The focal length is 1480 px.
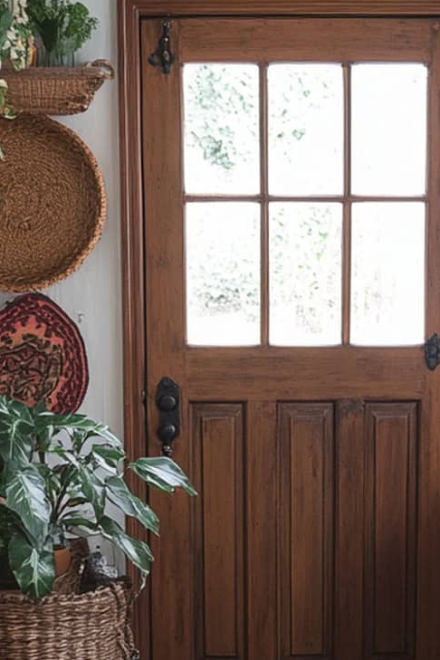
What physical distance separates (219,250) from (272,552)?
0.85 meters

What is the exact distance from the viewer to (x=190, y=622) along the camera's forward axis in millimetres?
4104

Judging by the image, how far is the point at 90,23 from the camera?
12.6ft

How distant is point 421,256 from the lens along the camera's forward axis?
13.2 feet

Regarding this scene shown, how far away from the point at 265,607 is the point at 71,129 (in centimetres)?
140

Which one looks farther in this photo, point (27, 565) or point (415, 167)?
point (415, 167)

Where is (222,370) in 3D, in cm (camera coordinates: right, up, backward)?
(1, -11, -406)

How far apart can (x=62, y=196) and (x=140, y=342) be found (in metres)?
0.44

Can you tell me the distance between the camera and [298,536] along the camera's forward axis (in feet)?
13.4

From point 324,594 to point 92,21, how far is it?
1.65 meters

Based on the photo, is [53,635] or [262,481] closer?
[53,635]

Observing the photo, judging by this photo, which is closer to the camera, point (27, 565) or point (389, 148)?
point (27, 565)

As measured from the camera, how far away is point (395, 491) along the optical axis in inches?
160

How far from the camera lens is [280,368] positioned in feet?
13.3

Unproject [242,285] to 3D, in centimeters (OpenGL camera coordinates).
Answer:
(6, 12, -406)

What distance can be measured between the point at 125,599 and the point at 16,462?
0.50m

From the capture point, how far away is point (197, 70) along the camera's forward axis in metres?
4.05

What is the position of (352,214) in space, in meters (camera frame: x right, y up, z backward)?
(0.36, 0.31, -4.04)

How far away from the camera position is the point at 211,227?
13.3 ft

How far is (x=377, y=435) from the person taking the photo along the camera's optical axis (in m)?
4.07

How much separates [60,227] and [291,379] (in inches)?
28.9
